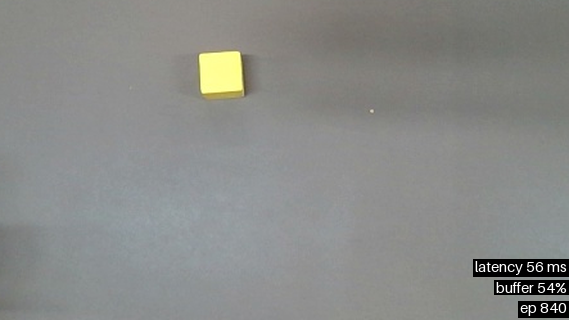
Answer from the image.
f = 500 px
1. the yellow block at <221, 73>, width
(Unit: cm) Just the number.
5.4
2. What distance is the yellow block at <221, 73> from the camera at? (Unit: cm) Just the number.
59.5
